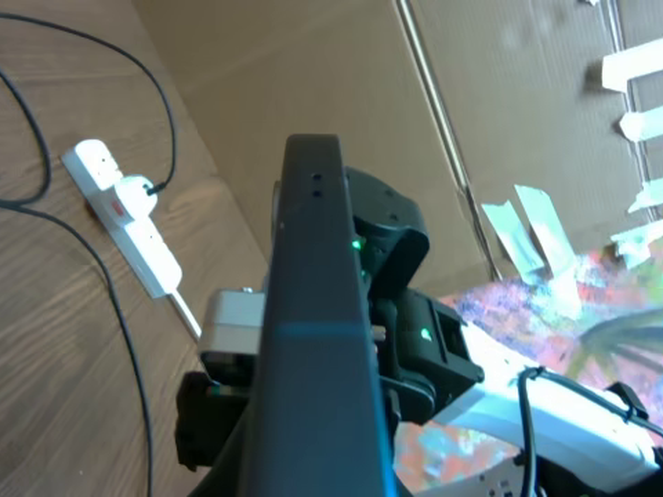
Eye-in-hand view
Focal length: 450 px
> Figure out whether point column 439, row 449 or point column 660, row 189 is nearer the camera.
Point column 660, row 189.
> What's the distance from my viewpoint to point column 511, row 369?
About 0.309 m.
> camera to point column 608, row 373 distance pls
About 1.049 m.
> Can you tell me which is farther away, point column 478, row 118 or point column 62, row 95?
Point column 478, row 118.
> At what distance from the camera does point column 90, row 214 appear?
About 0.508 m.
